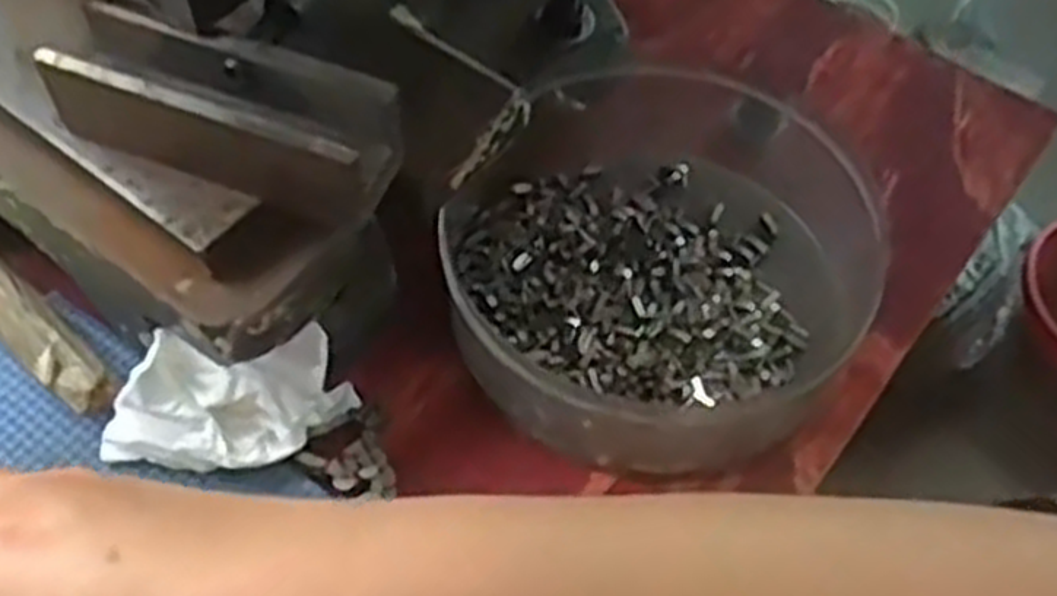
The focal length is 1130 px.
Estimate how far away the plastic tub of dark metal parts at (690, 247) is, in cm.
37.0
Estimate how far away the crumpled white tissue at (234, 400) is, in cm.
33.3
